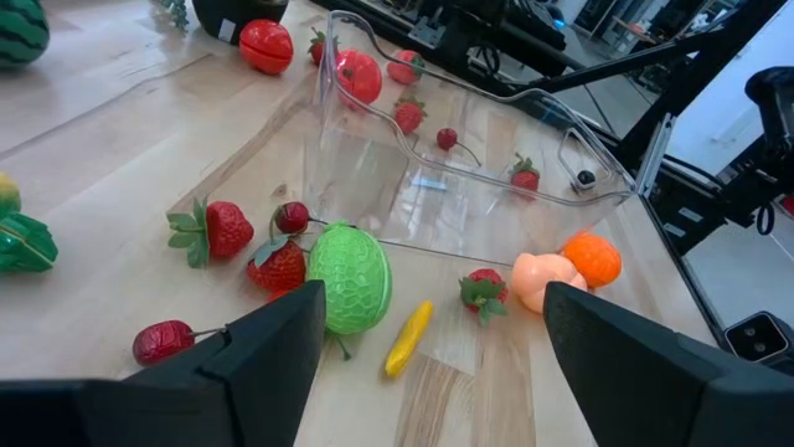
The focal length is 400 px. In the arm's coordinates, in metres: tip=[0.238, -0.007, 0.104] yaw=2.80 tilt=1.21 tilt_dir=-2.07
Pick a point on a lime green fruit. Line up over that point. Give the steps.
Lime green fruit: at (349, 262)
Spot straight below the gripper: (331, 435)
Offset right in the image ≈ -0.009 m, ignoring height (the point only appears right of the landing spot because of the viewpoint)
Offset up in the image ≈ 0.072 m
Image right, in the arm's axes = (cos(yaw), sin(yaw)) = (cos(2.80), sin(2.80)) = (-0.942, 0.335)
Image up, in the arm's axes = (-sin(yaw), cos(yaw)) = (-0.335, -0.942)
Move = offset right × image right + offset up × image up = -0.009 × (-0.942, 0.335) + 0.072 × (-0.335, -0.942) = (-0.016, -0.071) m
Target = tip + move = (0.238, -0.007) + (-0.016, -0.071) = (0.222, -0.078) m
Length of the move = √((-0.016)² + (-0.071)²) = 0.073 m
Lined up before the move (within 0.02 m)? 0.073 ≥ 0.02, so no
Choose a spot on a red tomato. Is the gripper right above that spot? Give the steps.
Red tomato: at (266, 42)
Spot straight below the gripper: (331, 435)
Offset right in the image ≈ -0.109 m
Offset up in the image ≈ 0.301 m
Image right, in the arm's axes = (cos(yaw), sin(yaw)) = (cos(2.80), sin(2.80)) = (-0.942, 0.335)
Image up, in the arm's axes = (-sin(yaw), cos(yaw)) = (-0.335, -0.942)
Move = offset right × image right + offset up × image up = -0.109 × (-0.942, 0.335) + 0.301 × (-0.335, -0.942) = (0.002, -0.320) m
Target = tip + move = (0.238, -0.007) + (0.002, -0.320) = (0.240, -0.327) m
Length of the move = √(0.002² + (-0.320)²) = 0.320 m
Lined up (within 0.02 m)? 0.320 ≥ 0.02, so no
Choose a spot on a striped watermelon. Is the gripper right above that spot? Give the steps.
Striped watermelon: at (26, 45)
Spot straight below the gripper: (331, 435)
Offset right in the image ≈ -0.234 m
Offset up in the image ≈ 0.200 m
Image right, in the arm's axes = (cos(yaw), sin(yaw)) = (cos(2.80), sin(2.80)) = (-0.942, 0.335)
Image up, in the arm's axes = (-sin(yaw), cos(yaw)) = (-0.335, -0.942)
Move = offset right × image right + offset up × image up = -0.234 × (-0.942, 0.335) + 0.200 × (-0.335, -0.942) = (0.153, -0.267) m
Target = tip + move = (0.238, -0.007) + (0.153, -0.267) = (0.391, -0.274) m
Length of the move = √(0.153² + (-0.267)²) = 0.308 m
Lined up (within 0.02 m)? 0.308 ≥ 0.02, so no
